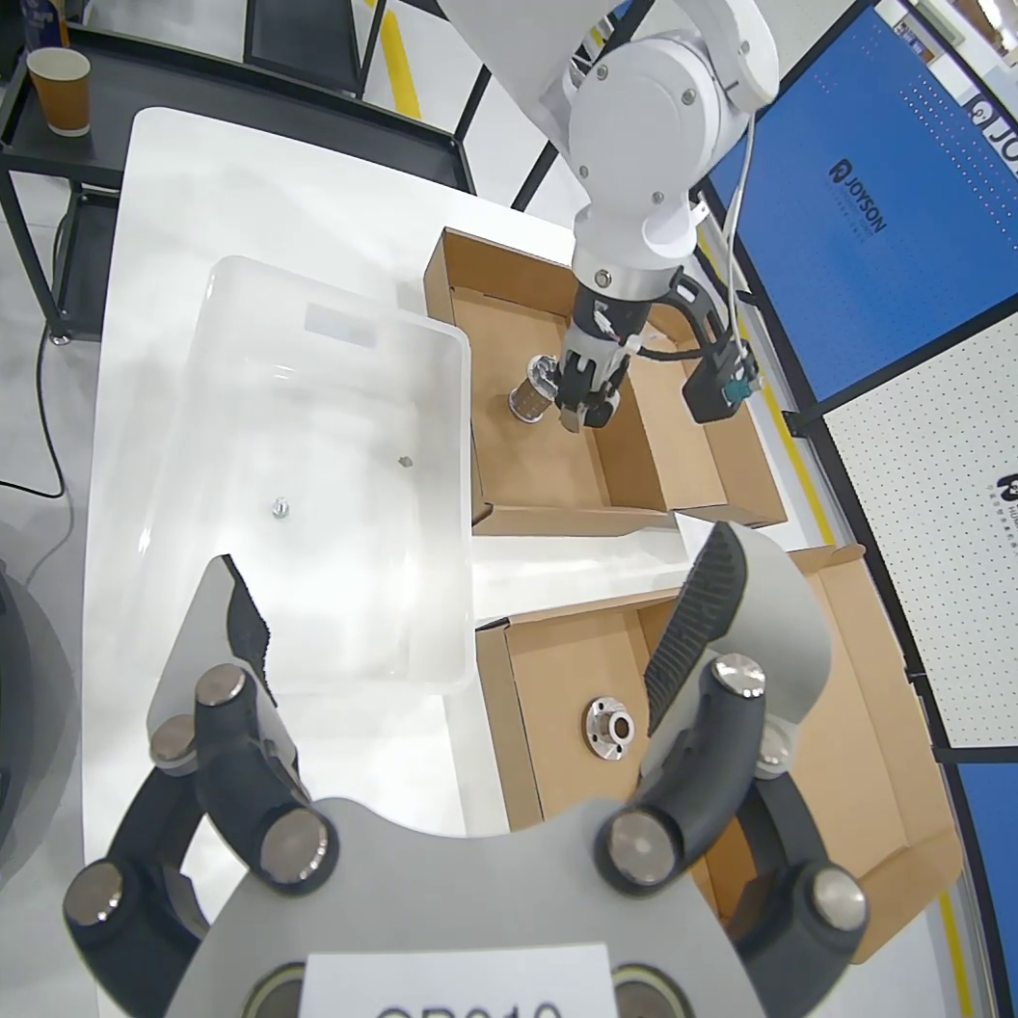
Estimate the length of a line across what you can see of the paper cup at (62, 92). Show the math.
Real size ~ 6.8 cm
Edge pixels: (37, 92), (89, 92)
Size in the image = 89 - 37 = 52 px
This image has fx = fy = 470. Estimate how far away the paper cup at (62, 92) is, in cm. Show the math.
Depth = focal length * real size / size in the image = 470 * 6.8 / 52 = 61.5 cm
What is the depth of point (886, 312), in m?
1.886
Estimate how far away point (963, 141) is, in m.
1.617
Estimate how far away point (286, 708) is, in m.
0.323
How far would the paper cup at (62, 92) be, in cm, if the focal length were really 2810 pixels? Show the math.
Depth = focal length * real size / size in the image = 2810 * 6.8 / 52 = 367.5 cm
